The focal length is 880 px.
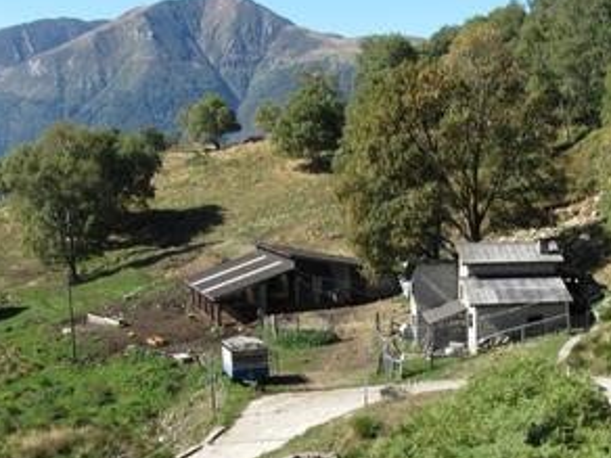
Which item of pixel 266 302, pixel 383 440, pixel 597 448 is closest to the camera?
pixel 597 448

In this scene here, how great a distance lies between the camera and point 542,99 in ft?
203

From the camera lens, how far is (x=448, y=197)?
205 ft

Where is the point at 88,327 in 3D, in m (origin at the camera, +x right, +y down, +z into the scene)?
(-15.69, 7.34, 66.65)

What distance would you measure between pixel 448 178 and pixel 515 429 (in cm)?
4536

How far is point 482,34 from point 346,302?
21.9 m

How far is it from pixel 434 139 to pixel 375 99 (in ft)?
20.3

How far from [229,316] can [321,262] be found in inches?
333

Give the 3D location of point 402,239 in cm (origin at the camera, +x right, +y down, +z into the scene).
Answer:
(663, 72, 5951)

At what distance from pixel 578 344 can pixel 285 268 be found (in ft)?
102

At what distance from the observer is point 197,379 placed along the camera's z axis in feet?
164

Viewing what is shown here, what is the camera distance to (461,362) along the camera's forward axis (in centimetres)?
4419

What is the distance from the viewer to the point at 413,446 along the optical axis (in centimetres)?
2305

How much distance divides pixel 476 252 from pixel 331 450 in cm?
2194

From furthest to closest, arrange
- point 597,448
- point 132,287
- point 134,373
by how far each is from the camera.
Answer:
point 132,287
point 134,373
point 597,448

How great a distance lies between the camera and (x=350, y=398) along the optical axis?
136 feet

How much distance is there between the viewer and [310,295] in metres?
66.8

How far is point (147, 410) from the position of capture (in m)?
46.6

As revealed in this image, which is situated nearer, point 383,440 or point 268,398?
point 383,440

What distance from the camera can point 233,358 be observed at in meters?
46.6

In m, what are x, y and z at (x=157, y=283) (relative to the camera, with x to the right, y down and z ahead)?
(-12.68, 4.89, 79.01)

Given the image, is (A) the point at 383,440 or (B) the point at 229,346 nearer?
(A) the point at 383,440
